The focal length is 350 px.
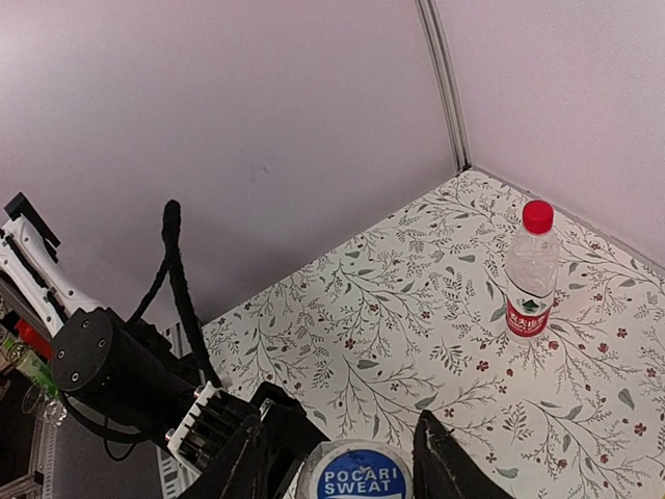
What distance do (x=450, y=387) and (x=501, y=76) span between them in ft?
1.79

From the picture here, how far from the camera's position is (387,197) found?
2.641 ft

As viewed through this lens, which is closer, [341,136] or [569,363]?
[569,363]

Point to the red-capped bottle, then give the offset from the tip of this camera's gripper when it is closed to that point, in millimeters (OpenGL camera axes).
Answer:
(530, 281), offset (210, 16, -248)

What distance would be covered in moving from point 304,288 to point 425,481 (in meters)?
0.60

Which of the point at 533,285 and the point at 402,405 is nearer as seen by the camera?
the point at 533,285

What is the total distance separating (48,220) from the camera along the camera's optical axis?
0.51 meters

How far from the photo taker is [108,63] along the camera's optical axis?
44.7 centimetres

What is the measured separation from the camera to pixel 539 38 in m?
0.43

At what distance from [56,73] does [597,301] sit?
92.6 centimetres

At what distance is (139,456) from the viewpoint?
48.4 centimetres

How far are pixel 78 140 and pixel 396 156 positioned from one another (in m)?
0.64

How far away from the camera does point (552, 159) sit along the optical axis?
1.833 ft

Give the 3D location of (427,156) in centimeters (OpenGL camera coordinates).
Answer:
(22.0, 21.4, -79.5)

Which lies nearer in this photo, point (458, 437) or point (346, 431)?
point (458, 437)

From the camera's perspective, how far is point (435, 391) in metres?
0.43

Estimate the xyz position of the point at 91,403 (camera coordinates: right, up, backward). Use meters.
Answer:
(-0.141, -0.091, -0.159)

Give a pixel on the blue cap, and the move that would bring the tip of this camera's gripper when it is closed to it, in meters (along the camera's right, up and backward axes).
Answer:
(358, 476), offset (0.005, -0.009, 0.012)

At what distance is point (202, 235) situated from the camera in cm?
66.6
